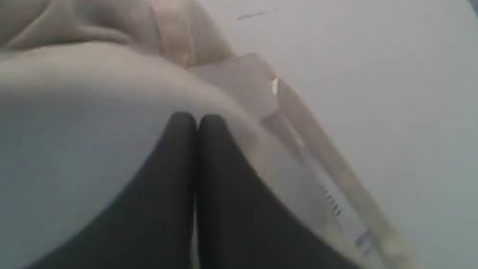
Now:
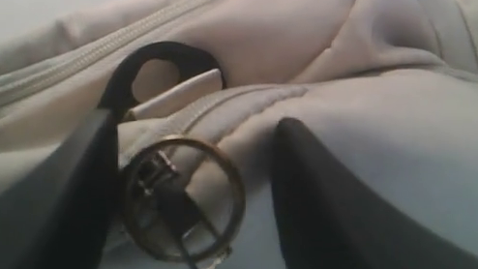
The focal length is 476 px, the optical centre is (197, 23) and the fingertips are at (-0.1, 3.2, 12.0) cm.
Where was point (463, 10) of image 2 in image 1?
[153, 7]
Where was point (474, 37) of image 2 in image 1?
[159, 26]
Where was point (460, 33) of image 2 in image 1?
[148, 22]
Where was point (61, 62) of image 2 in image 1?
out of view
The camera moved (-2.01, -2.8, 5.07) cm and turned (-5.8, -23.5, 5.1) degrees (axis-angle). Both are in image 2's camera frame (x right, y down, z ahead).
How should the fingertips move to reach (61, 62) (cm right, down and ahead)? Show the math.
Same point in image 1: out of view, so can't triangulate
Depth by eye ≈ 17.1 cm
Right of the camera = (x - centre x) * depth / focal length = (61 - 197) * 17.1 / 476 = -4.9 cm
Down from the camera = (y - centre y) * depth / focal length = (62 - 23) * 17.1 / 476 = 1.4 cm
Offset = (right, down, depth) - fingertips = (-4.9, 1.4, 17.1) - (-0.1, 3.2, 12.0) = (-4.8, -1.8, 5.1) cm
If I closed now, would that point be between the fingertips? no
